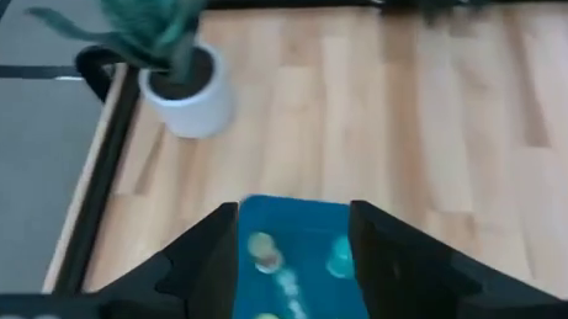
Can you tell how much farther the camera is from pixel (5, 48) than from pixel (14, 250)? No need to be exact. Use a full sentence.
The distance from the camera to pixel (5, 48) minus the distance to pixel (14, 250) comes out to 0.5 m.
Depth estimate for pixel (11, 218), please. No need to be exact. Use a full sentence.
Pixel (11, 218) lies at roughly 1.3 m from the camera.
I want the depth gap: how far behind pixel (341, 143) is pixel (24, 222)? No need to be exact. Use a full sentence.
How much farther pixel (24, 222) is than pixel (341, 143) from the camera: 0.9 m.
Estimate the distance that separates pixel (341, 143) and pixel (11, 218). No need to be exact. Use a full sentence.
The segment joining pixel (341, 143) and pixel (11, 218) has a length of 1.4 m.
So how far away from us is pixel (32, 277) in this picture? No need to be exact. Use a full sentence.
Pixel (32, 277) is at a depth of 1.2 m.
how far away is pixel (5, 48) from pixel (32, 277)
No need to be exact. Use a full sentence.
In the real scene, pixel (32, 277) and pixel (5, 48) are separated by 1.2 m, point to point.
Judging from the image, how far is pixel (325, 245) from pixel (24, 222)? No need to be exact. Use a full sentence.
In the real scene, pixel (325, 245) and pixel (24, 222) are separated by 1.3 m, point to point.
